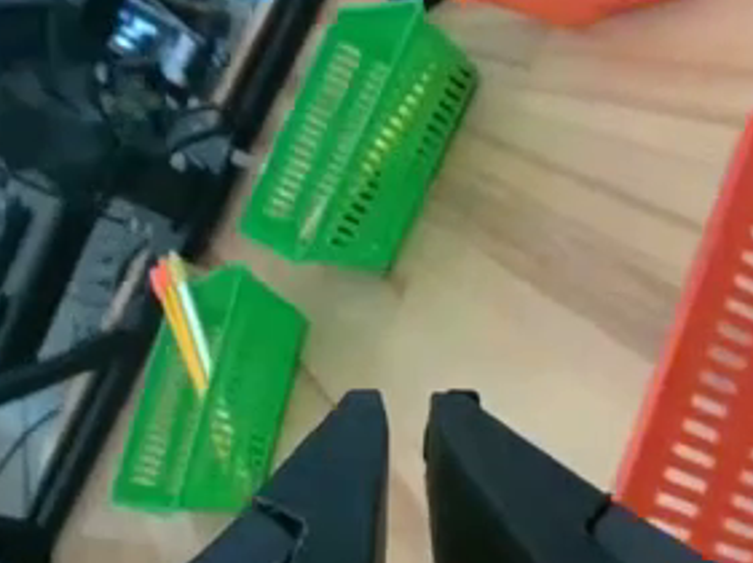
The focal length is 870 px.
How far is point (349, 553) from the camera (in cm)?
6.6
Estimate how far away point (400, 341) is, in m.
0.452
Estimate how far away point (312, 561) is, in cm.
6.4
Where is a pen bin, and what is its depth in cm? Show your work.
Position in the image: (204, 435)
Edge pixels: (183, 506), (248, 271)
Apparent size = √((248 - 183)² + (506 - 271)²) = 244 px
Actual size ≈ 14.0 cm
Depth = focal length · actual size / apparent size = 870 · 14.0 / 244 = 49.9 cm
